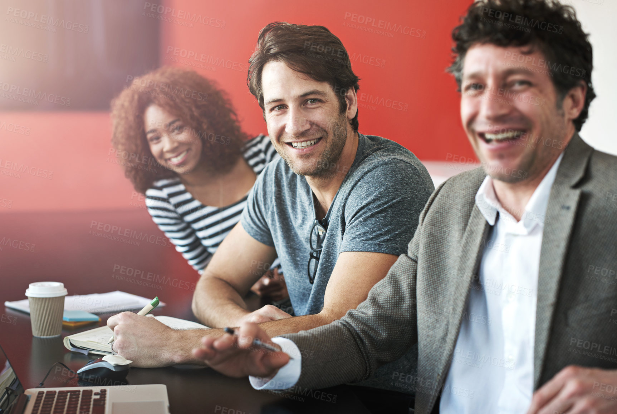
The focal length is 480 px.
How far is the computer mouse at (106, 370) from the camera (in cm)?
105.9
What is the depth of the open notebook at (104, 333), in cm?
126.7
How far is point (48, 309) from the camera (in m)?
1.35
